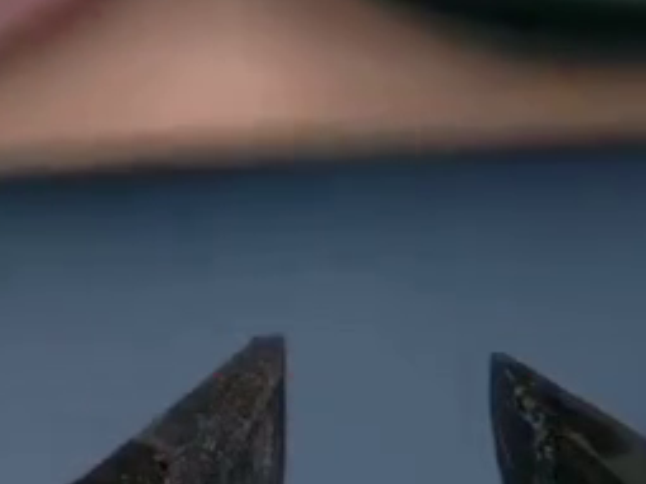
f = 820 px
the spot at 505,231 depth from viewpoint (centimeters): 22.3
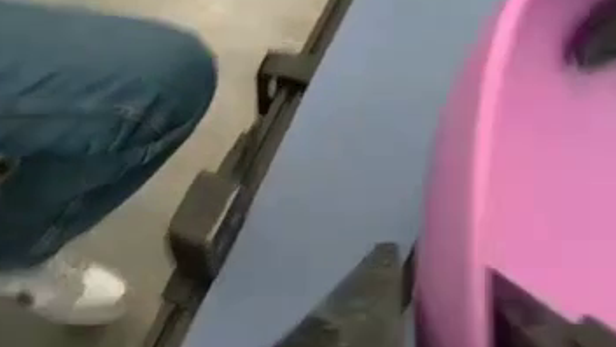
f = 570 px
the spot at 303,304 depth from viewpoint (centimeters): 33.8
